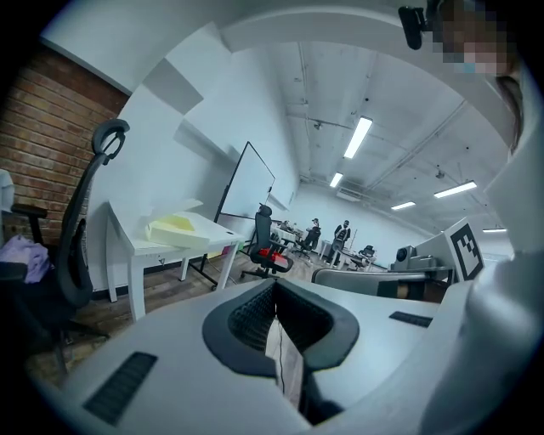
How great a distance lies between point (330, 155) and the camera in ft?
11.16

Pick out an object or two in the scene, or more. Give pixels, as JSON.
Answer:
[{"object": "folder", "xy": [178, 228]}]

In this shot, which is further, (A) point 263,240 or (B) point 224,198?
(A) point 263,240

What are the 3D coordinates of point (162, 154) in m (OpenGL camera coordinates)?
(-0.769, 0.436, -0.682)

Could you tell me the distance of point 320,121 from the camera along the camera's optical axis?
2.07 m

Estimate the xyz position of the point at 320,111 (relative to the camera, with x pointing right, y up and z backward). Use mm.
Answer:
(902, 1968, -1931)

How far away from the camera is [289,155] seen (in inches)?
129.26

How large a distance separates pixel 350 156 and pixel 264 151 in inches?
75.08

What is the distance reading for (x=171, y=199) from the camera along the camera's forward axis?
3.371 ft

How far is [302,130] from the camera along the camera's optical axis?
2601mm

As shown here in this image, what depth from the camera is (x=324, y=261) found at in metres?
4.47

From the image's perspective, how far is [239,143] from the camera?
4.681 feet

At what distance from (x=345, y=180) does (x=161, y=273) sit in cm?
572.8

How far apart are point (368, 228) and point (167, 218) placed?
607.6 centimetres

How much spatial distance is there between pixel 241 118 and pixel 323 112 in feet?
5.49

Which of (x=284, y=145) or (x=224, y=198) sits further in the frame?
(x=284, y=145)

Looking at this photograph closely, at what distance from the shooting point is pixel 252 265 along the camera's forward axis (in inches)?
85.74

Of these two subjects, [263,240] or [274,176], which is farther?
[274,176]
